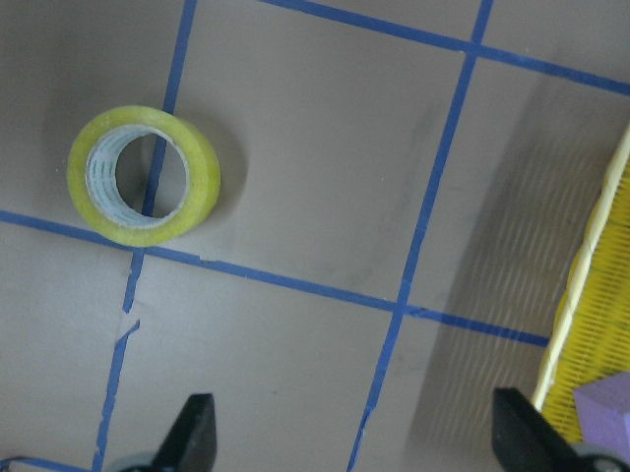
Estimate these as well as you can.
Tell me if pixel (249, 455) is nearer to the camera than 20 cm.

no

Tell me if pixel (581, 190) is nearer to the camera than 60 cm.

yes

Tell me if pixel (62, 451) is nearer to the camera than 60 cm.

yes

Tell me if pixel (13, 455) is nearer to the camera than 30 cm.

no

